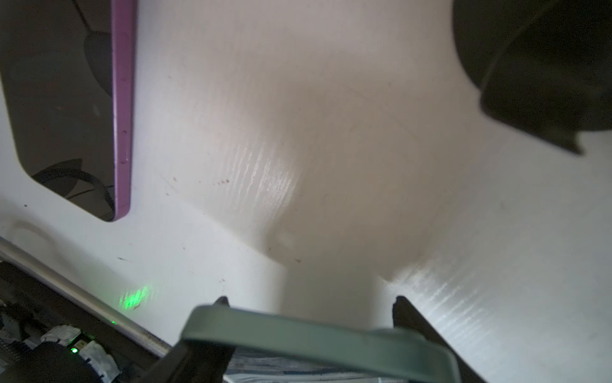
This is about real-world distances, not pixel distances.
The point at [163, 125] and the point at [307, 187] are 3.1 in apart.
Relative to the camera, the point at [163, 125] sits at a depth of 4.2 in.
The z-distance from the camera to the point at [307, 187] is 4.0 in.
